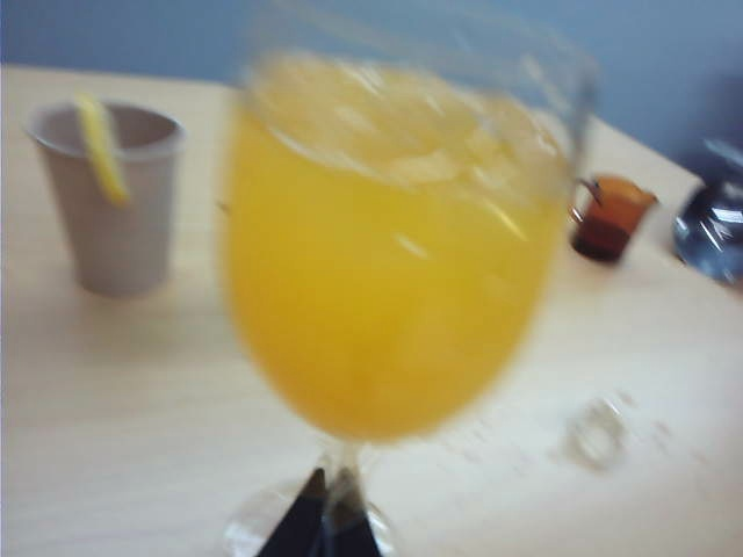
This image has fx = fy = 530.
What's the forward offset of the cup located at x=607, y=225 from the fingertips along the tool axis? Report lengths in mm. Digits only.
369
The cup located at x=607, y=225 — left of the gripper or not? Reply YES or NO.
NO
